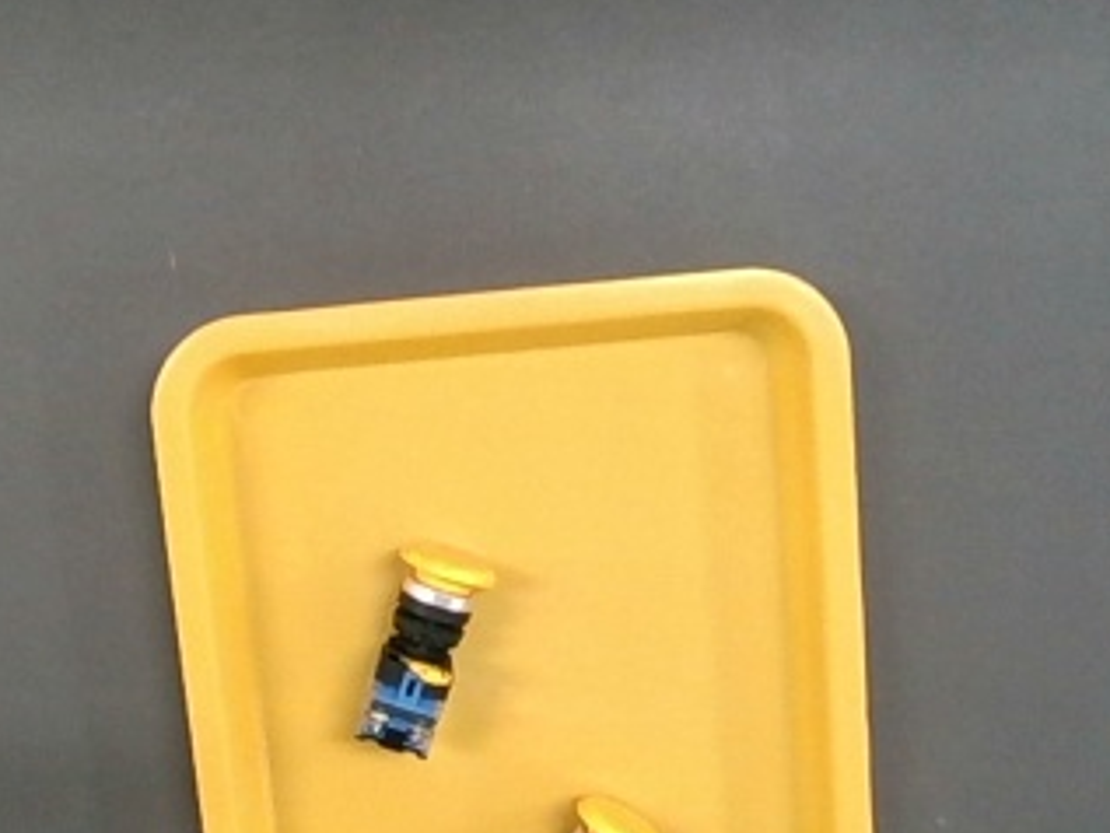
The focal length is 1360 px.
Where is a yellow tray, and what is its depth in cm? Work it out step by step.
Position in the image: (635, 439)
Opposite edges: (195, 729), (861, 672)
Apparent span = √((861 - 195)² + (729 - 672)²) = 668 px
Actual span ≈ 26.6 cm
Distance from the camera = focal length × actual span / apparent span = 1360 × 26.6 / 668 = 54.2 cm
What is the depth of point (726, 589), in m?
0.551
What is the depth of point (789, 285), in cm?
51.1
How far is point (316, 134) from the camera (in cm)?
53.1
